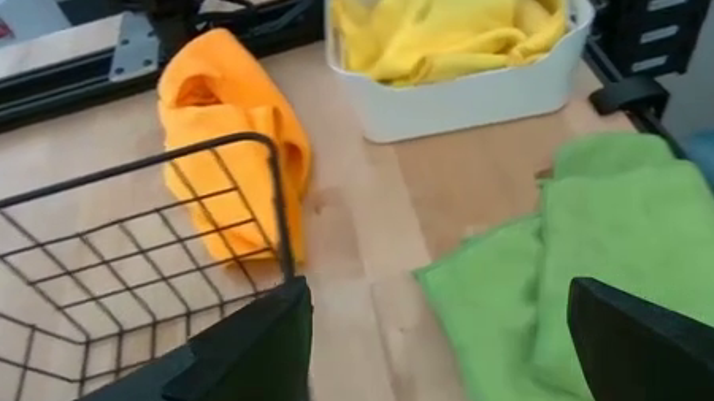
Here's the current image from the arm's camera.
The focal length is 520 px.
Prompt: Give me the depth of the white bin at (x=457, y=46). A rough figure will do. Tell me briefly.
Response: Along the camera's viewing axis, the white bin at (x=457, y=46) is 39cm out.

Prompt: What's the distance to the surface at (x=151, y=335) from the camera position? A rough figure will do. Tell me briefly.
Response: The range from the camera to the surface at (x=151, y=335) is 37cm.

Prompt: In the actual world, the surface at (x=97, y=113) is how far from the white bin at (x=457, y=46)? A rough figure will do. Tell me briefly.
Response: distance from the surface at (x=97, y=113) to the white bin at (x=457, y=46) is roughly 38cm

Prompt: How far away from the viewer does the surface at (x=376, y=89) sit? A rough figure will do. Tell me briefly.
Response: The distance between the lens and the surface at (x=376, y=89) is 38cm.

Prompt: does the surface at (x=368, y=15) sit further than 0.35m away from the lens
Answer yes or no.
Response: yes

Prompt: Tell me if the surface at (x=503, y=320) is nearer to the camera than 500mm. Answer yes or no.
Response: yes

